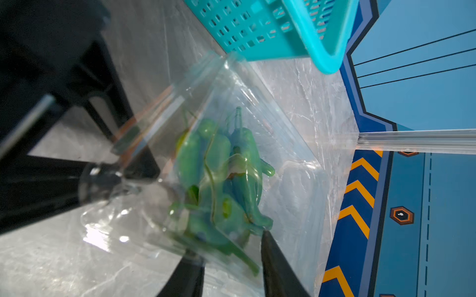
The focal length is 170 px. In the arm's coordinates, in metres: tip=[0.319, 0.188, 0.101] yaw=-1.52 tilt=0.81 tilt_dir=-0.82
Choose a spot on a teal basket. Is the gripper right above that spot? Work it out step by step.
Teal basket: at (266, 29)
Where the gripper would land: (178, 201)
Offset right in the image ≈ 0.046 m
Offset up in the image ≈ 0.143 m
Image right, in the arm's axes = (cos(yaw), sin(yaw)) = (cos(-1.52), sin(-1.52)) = (0.051, -0.999)
Image up, in the arm's axes = (-sin(yaw), cos(yaw)) = (0.999, 0.051)
Move = offset right × image right + offset up × image up = 0.046 × (0.051, -0.999) + 0.143 × (0.999, 0.051) = (0.145, -0.039) m
Goal = tip + move = (0.319, 0.188) + (0.145, -0.039) = (0.464, 0.149) m
Distance to move = √(0.145² + (-0.039)²) = 0.150 m
Lined up (within 0.02 m)? 0.150 ≥ 0.02, so no
